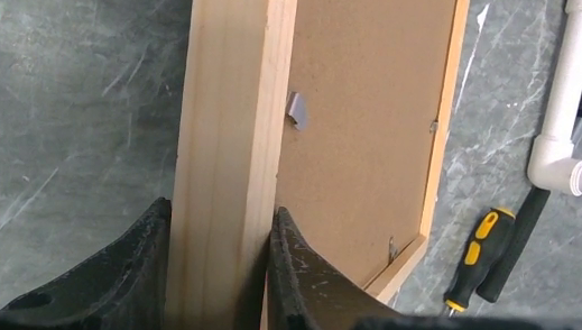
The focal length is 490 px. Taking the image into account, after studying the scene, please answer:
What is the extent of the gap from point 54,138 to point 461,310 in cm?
38.4

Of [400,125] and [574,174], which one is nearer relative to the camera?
[400,125]

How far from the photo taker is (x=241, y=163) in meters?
0.12

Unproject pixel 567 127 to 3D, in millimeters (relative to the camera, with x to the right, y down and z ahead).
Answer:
(263, -36, 488)

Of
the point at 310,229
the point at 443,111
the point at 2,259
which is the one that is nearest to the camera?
the point at 310,229

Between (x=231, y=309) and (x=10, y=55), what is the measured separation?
7.96 inches

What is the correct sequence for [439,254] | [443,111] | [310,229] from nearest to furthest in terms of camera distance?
[310,229]
[443,111]
[439,254]

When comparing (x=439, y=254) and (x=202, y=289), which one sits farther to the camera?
(x=439, y=254)

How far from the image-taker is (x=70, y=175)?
0.27 metres

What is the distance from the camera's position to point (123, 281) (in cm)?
8.7

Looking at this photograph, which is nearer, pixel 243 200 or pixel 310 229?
pixel 243 200

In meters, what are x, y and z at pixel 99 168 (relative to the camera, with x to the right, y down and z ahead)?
(-0.113, 0.002, 0.276)

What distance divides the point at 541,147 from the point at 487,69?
0.10 m

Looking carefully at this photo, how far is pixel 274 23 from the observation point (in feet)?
0.38

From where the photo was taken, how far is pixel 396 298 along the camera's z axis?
437 mm

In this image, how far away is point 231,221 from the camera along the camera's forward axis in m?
0.12

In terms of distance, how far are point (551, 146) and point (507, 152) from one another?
4.0cm

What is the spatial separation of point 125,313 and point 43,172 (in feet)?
0.69

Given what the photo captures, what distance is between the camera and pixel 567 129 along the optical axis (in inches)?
19.21

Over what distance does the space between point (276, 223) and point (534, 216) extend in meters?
0.45

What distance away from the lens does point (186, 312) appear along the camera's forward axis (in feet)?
0.40

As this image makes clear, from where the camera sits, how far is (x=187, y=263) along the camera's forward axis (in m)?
0.12

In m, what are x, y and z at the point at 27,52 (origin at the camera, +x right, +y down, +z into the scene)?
(-0.141, -0.060, 0.243)
